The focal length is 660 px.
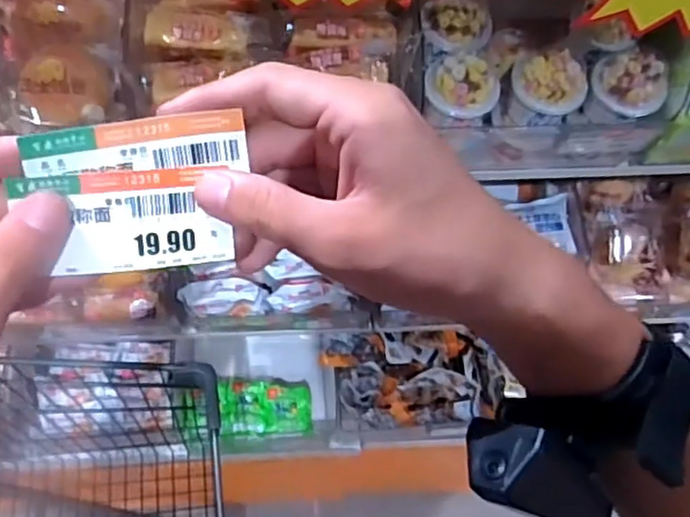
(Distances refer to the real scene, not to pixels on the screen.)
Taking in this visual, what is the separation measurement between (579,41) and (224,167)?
1.740 ft

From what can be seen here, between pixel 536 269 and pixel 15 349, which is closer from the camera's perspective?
pixel 536 269

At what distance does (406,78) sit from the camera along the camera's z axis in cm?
58.4

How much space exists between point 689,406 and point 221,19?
486 millimetres

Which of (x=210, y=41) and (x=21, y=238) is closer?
(x=21, y=238)

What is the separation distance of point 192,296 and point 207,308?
0.077 feet

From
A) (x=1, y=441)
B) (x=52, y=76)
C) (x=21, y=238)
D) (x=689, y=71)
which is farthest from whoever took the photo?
(x=1, y=441)

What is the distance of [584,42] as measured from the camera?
668 mm

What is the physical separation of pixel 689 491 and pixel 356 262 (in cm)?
17.7

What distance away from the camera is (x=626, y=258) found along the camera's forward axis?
0.87m

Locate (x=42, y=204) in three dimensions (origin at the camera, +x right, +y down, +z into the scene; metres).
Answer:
(-0.106, -0.019, 0.225)

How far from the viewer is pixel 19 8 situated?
1.943 ft

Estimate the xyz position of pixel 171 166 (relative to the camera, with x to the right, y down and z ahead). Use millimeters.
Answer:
(-66, -35, 244)

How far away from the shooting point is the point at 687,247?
900mm

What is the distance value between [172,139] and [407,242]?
0.10 meters

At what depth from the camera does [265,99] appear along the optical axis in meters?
0.24

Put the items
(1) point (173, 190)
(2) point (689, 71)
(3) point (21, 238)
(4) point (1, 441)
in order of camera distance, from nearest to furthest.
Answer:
(3) point (21, 238) → (1) point (173, 190) → (2) point (689, 71) → (4) point (1, 441)

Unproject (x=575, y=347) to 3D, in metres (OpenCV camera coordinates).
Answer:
(0.081, 0.032, 0.242)

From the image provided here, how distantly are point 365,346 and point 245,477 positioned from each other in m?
0.58

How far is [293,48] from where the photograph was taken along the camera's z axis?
0.60 metres

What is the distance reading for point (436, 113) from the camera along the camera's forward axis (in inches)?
25.43

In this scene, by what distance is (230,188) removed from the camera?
0.790 feet

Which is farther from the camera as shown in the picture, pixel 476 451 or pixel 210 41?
pixel 210 41
